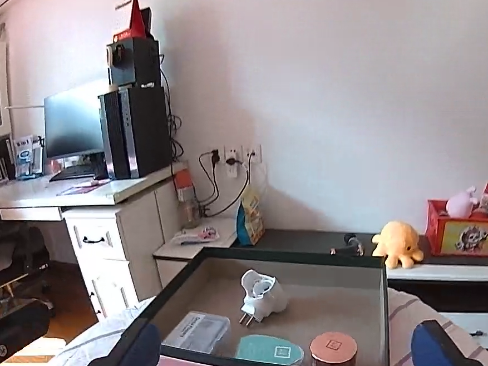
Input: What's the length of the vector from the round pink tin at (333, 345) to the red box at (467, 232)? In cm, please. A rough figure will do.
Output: Roughly 108 centimeters.
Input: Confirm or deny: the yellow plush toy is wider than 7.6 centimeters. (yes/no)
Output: yes
